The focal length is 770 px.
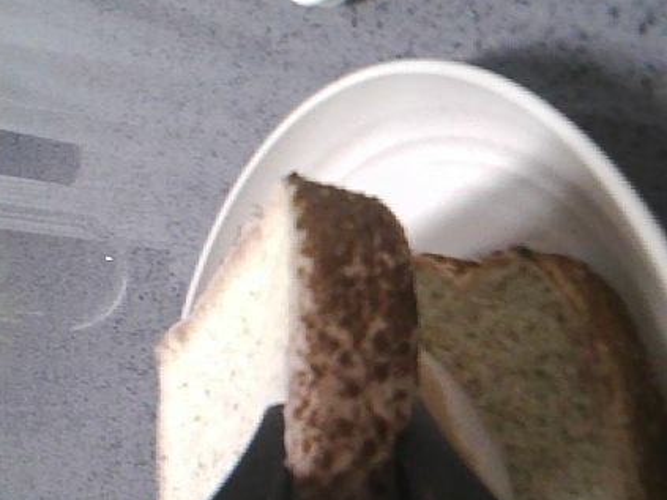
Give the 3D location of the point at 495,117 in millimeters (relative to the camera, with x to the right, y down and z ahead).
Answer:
(33, -27, 159)

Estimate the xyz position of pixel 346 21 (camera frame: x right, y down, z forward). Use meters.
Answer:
(0.004, -0.073, 0.247)

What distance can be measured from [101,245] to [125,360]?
0.079 metres

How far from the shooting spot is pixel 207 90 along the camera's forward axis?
32.8cm

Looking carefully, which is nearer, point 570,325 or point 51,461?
point 570,325

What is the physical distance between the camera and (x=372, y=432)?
0.095m

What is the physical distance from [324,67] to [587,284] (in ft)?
0.472

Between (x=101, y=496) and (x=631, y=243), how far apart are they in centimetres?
29.2

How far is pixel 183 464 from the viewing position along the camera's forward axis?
18.8cm

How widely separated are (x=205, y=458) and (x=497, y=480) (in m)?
0.070

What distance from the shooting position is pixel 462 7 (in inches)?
7.96

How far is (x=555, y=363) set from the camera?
13.5 centimetres

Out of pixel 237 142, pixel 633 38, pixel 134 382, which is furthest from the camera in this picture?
pixel 134 382

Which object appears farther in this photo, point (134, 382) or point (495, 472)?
point (134, 382)

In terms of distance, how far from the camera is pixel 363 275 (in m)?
0.101

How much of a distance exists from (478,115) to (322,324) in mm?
84

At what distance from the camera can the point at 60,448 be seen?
40.4 centimetres

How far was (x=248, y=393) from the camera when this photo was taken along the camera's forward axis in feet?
0.514

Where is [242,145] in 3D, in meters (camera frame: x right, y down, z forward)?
(-0.035, -0.039, 0.293)

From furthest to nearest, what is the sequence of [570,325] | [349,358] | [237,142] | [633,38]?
[237,142], [633,38], [570,325], [349,358]

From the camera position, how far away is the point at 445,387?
0.492 ft

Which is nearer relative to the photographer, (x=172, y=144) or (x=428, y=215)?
(x=428, y=215)
